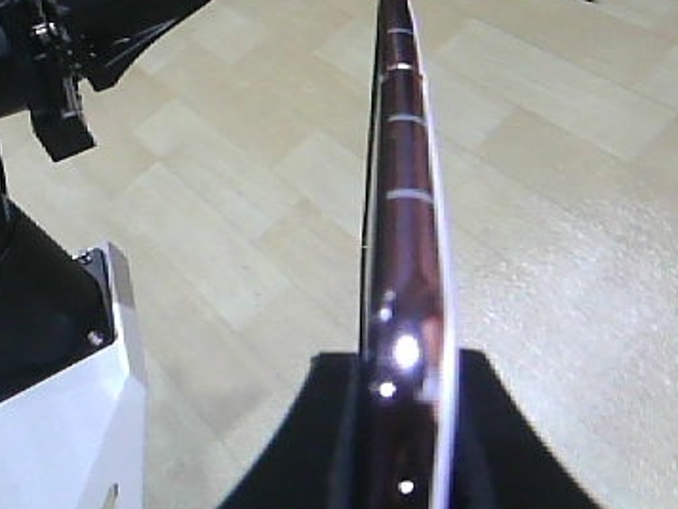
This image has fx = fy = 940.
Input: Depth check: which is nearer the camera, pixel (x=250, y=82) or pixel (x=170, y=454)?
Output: pixel (x=170, y=454)
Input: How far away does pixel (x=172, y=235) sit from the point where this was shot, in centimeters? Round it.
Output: 178 cm
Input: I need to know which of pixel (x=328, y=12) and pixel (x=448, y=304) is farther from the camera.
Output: pixel (x=328, y=12)
